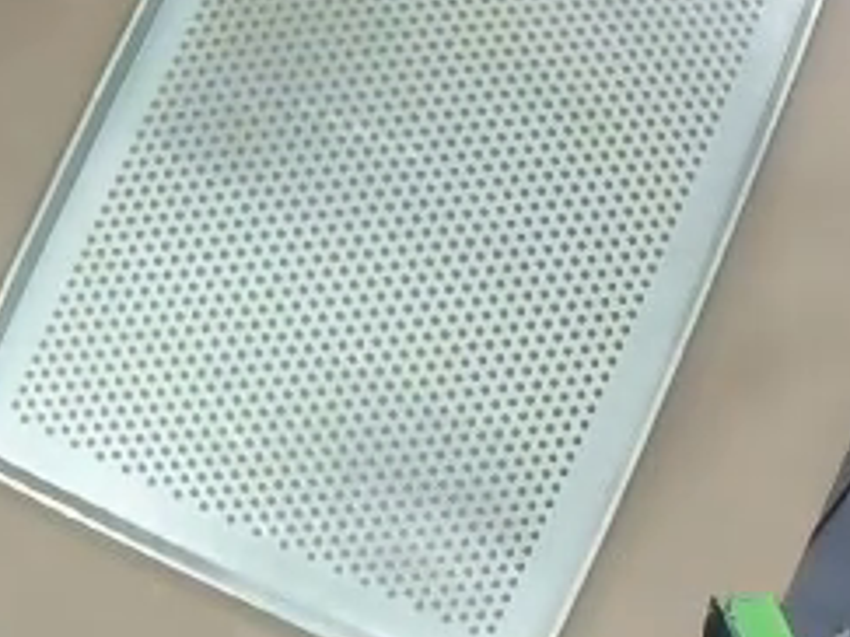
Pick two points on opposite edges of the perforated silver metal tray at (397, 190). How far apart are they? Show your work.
Actual span ≈ 30.8 cm
Edges: (106, 78), (685, 342)
Span in the image = √((685 − 106)² + (342 − 78)²) = 636 px
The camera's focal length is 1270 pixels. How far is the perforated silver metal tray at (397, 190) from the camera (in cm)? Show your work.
Depth = focal length × actual span ÷ span in the image = 1270 × 30.8 ÷ 636 = 61.5 cm
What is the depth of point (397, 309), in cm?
59.7
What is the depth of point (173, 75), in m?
0.617
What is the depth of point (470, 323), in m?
0.594
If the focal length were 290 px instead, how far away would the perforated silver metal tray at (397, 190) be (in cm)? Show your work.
Depth = focal length × actual span ÷ span in the image = 290 × 30.8 ÷ 636 = 14.0 cm
